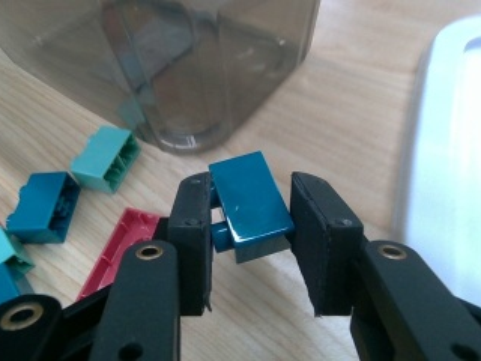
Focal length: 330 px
When the dark blue brick at <248, 203> is moved to the teal brick at <107, 158>, does it go right or left in the photo?
=> left
Based on the image, is the teal brick at <107, 158> less than 4 cm across? (yes/no)
=> Yes.
The dark blue brick at <248, 203> stays put while the teal brick at <107, 158> is moved to it. Is that move closer to the camera or farther from the camera?
=> closer
